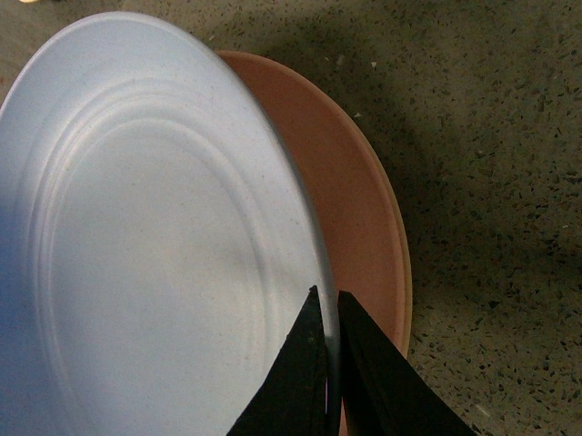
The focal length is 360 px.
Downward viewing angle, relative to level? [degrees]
59
